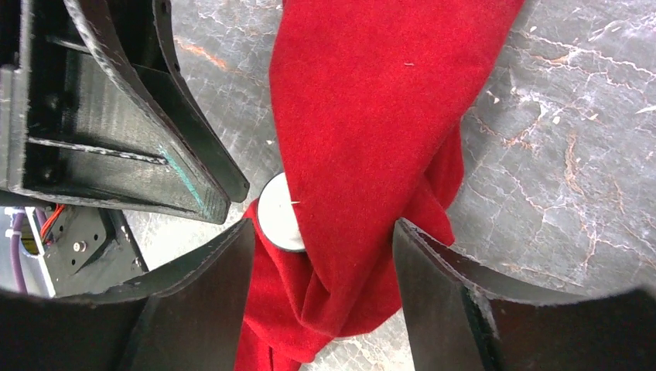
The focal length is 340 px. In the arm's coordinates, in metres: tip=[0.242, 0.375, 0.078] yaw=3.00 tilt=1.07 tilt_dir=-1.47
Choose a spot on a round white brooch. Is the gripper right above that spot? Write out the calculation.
Round white brooch: at (280, 224)
Where the gripper would land: (329, 224)
Error right in the image ≈ -0.028 m
Error up in the image ≈ 0.000 m
Image right, in the arm's axes = (cos(yaw), sin(yaw)) = (cos(3.00), sin(3.00)) = (-0.990, 0.141)
Image up, in the arm's axes = (-sin(yaw), cos(yaw)) = (-0.141, -0.990)
Move = error right * image right + error up * image up = -0.028 * (-0.990, 0.141) + 0.000 * (-0.141, -0.990) = (0.028, -0.004) m
Target = tip + move = (0.242, 0.375) + (0.028, -0.004) = (0.270, 0.371) m
Length of the move = sqrt(0.028^2 + (-0.004)^2) = 0.028 m
Lined up (within 0.02 m)? 0.028 >= 0.02, so no
